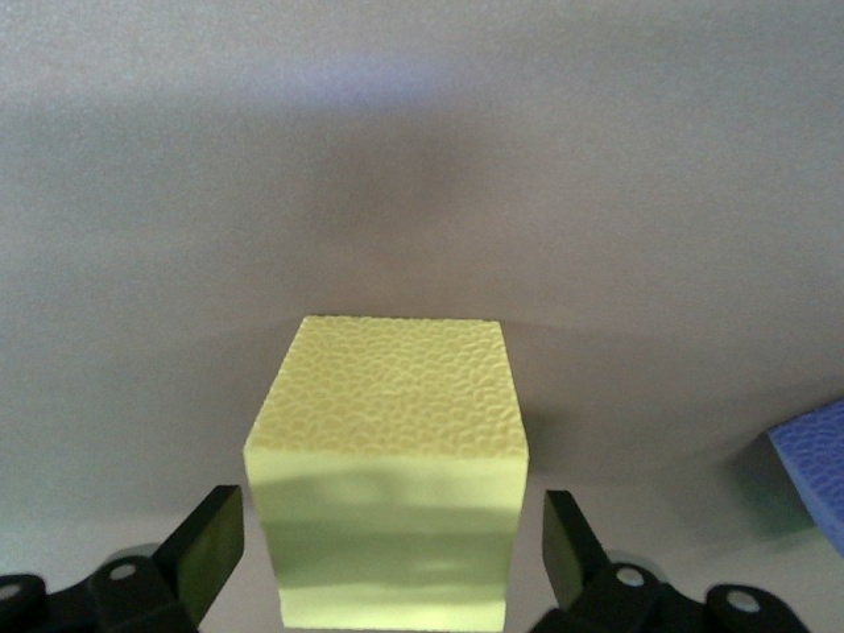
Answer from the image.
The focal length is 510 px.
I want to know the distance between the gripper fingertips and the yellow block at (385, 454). About 6.9 cm
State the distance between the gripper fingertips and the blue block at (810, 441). About 13.5 cm
